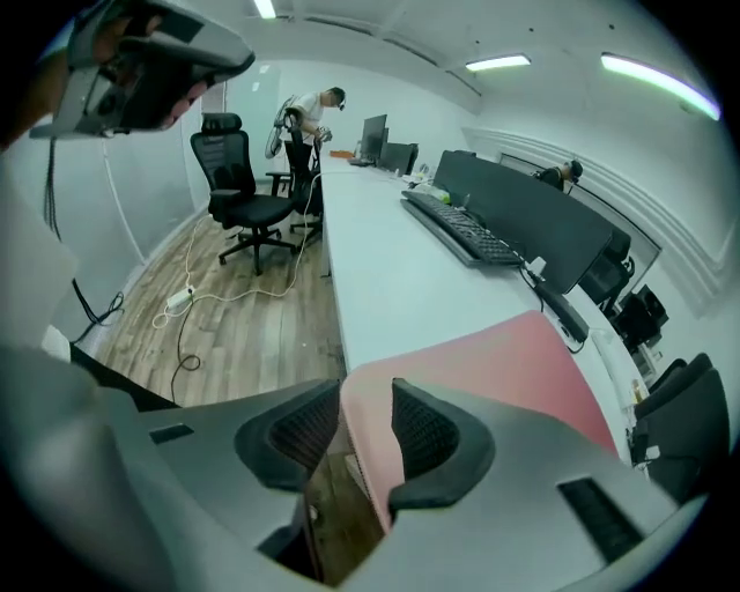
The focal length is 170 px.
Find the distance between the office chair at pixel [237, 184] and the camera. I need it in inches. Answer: 39.9 inches
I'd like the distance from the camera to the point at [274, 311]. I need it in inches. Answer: 40.3 inches
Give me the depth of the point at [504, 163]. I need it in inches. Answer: 107.5 inches
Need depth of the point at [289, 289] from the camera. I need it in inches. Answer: 46.3 inches
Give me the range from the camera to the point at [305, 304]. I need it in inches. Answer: 43.8 inches
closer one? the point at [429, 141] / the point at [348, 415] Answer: the point at [348, 415]
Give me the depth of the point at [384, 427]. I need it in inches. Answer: 4.7 inches
